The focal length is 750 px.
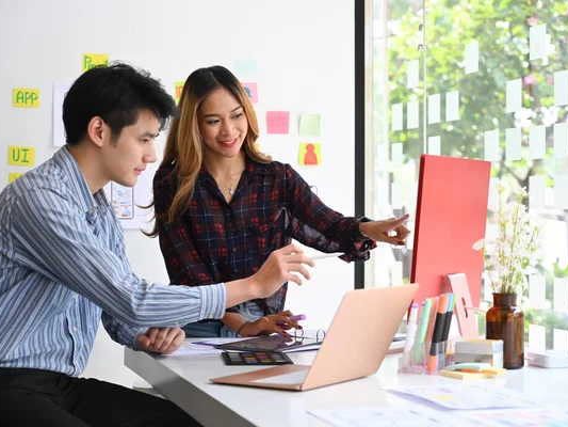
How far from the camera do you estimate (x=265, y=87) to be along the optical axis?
135 inches

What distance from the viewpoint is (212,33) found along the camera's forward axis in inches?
132

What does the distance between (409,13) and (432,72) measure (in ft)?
1.16

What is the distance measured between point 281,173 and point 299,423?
1398 millimetres

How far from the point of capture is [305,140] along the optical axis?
347 cm

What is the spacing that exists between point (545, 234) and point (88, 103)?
5.37 ft

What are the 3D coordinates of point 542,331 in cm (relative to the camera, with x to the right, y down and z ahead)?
(92, 42, 265)

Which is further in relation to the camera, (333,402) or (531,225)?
(531,225)

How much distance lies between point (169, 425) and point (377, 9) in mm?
2687

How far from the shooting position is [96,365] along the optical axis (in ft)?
10.4

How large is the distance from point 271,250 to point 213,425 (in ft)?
3.77

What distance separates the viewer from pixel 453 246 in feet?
5.50

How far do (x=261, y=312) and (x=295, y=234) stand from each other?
354 millimetres

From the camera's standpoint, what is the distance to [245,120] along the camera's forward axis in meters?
2.25

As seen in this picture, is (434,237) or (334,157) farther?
(334,157)

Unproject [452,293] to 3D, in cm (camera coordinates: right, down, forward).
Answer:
(36, 17, 158)

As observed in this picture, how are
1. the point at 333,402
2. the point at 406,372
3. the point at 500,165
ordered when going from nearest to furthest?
the point at 333,402 < the point at 406,372 < the point at 500,165

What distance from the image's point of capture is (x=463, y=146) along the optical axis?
3.09 m

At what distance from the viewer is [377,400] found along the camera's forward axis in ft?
3.82

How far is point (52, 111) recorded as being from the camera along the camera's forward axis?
311cm

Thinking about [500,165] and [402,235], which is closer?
[402,235]

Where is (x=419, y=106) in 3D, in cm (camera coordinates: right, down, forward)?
(62, -49, 342)

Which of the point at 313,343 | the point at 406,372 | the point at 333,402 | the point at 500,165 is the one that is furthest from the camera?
the point at 500,165
